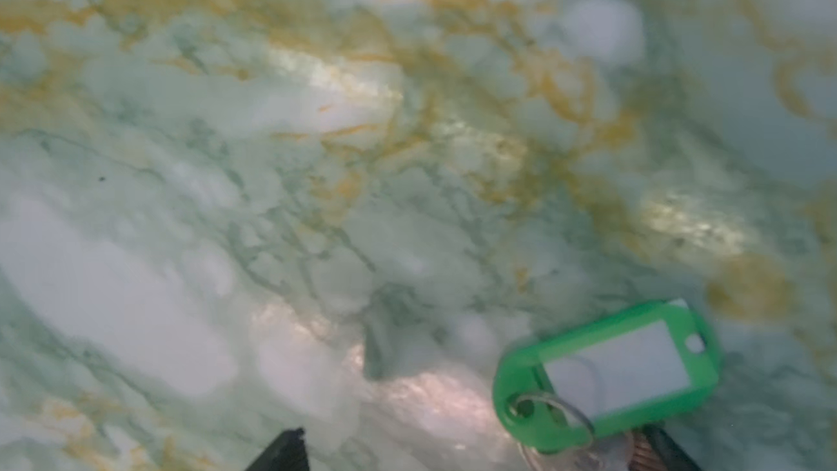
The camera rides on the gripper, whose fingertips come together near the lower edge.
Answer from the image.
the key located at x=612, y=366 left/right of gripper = Right.
